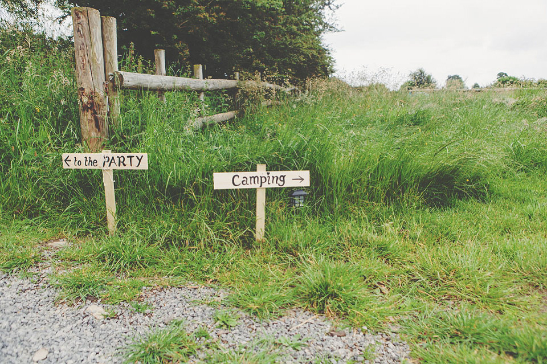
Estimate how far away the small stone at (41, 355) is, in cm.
188.5
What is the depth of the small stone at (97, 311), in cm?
226.6
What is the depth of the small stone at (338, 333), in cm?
206.2
